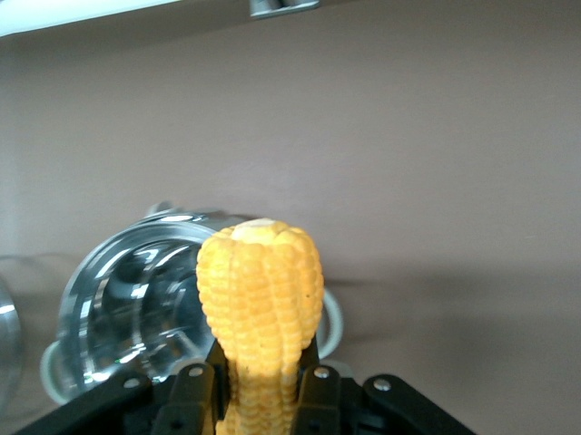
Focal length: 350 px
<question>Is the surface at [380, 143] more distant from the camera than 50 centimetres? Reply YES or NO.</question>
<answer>NO</answer>
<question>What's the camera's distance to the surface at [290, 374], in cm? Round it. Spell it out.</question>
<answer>thirteen centimetres</answer>
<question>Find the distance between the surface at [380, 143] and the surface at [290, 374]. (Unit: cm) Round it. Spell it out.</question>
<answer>thirty-three centimetres</answer>
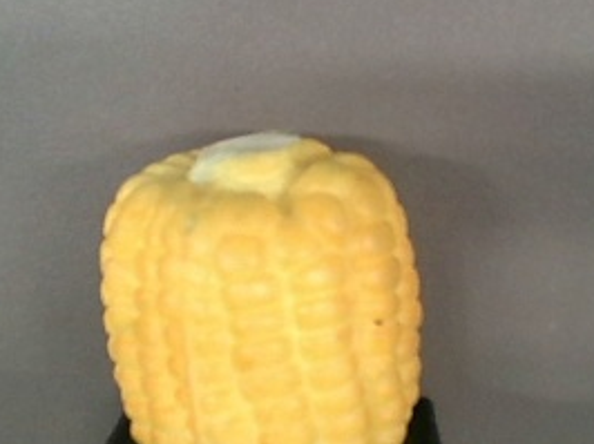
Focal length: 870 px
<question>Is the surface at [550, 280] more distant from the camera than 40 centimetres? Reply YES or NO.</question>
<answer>NO</answer>
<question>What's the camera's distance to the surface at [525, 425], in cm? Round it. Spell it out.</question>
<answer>seventeen centimetres</answer>
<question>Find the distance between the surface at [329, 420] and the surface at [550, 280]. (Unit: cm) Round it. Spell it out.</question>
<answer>six centimetres</answer>
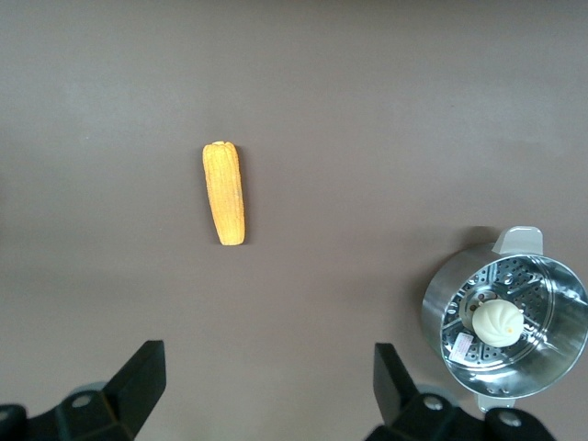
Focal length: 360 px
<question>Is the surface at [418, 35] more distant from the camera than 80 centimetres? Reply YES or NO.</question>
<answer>NO</answer>
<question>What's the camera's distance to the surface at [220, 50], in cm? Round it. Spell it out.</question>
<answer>fifty-two centimetres</answer>
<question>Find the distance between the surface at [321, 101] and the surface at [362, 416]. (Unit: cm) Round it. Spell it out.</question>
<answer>fifty-six centimetres</answer>
